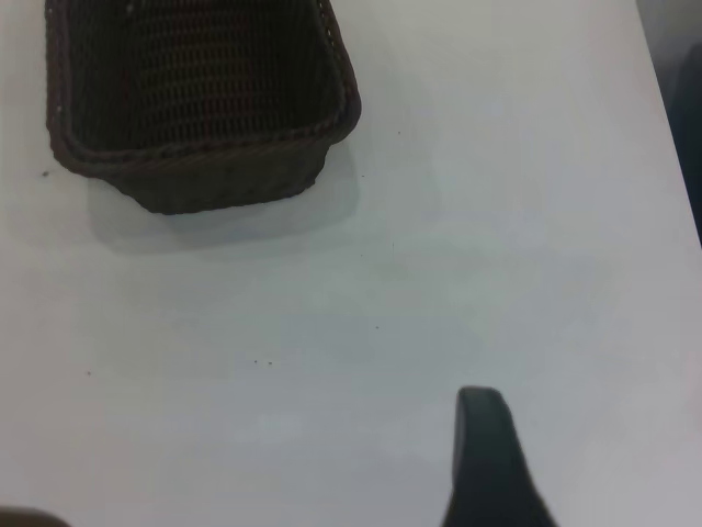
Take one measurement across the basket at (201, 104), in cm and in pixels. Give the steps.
Actual size ≈ 19.7 cm
Edge pixels: (47, 107), (360, 107)
Size in pixels = 360 − 47 = 313 px
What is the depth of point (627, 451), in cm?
44.0
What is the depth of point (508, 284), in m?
0.50
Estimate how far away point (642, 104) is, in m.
0.61
